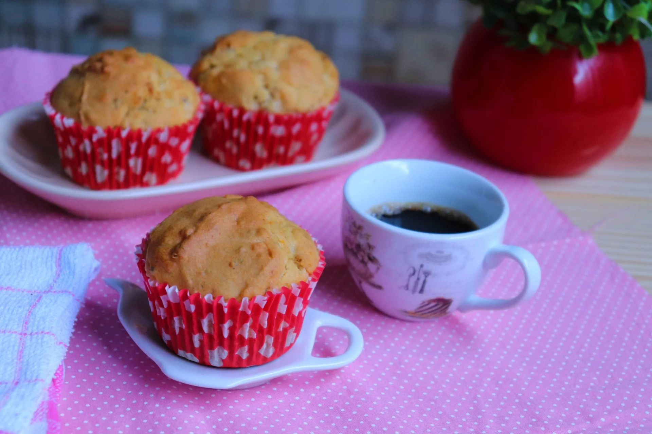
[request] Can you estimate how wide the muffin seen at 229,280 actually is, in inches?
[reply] approximately 2.8 inches
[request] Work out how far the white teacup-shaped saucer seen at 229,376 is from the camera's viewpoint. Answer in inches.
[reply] approximately 15.6 inches
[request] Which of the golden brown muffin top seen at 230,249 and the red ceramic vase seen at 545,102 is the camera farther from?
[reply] the red ceramic vase
